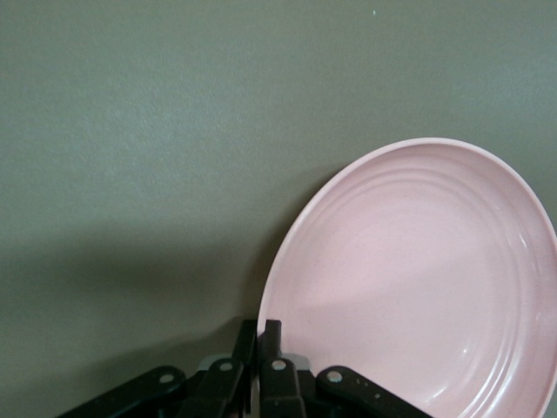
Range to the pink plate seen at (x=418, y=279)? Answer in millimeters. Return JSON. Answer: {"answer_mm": 183}
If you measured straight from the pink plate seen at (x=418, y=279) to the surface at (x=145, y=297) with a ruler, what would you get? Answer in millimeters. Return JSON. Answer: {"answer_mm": 140}
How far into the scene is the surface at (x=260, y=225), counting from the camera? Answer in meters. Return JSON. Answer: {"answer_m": 0.168}
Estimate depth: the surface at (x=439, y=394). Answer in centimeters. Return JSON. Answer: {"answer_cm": 18.7}
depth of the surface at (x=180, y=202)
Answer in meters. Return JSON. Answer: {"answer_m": 0.156}
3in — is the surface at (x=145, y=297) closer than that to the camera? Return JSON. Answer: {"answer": false}
